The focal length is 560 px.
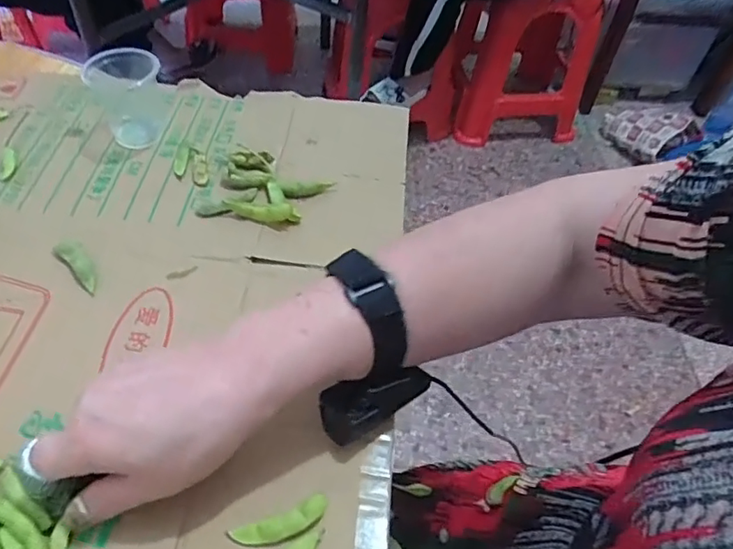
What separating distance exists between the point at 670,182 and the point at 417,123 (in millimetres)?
1483

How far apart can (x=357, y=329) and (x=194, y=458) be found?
105 millimetres

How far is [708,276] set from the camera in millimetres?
272

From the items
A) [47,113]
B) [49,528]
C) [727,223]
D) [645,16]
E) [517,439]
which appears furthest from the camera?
[645,16]

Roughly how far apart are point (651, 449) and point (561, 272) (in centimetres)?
10.5

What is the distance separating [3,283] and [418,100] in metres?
1.398

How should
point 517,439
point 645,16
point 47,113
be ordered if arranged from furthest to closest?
point 645,16 → point 517,439 → point 47,113

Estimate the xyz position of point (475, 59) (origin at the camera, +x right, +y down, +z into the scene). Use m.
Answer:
(0.343, -0.690, 1.865)

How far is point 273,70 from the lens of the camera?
78.80 inches

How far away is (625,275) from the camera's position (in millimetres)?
304

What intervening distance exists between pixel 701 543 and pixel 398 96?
1.463m

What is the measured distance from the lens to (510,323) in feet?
1.134

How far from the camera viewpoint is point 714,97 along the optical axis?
1826 millimetres

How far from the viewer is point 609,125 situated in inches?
68.97

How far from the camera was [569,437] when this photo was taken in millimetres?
1131

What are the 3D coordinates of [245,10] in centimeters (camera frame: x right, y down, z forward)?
(-43.5, -94.2, 200.2)

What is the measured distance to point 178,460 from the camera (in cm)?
26.6

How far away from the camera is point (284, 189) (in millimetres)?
477

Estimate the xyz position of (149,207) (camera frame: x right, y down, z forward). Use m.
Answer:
(-0.181, -0.056, 0.455)

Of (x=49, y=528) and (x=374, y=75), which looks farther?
(x=374, y=75)

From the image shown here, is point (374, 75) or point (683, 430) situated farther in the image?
point (374, 75)

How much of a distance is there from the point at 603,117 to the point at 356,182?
4.973ft

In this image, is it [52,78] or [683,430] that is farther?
[52,78]
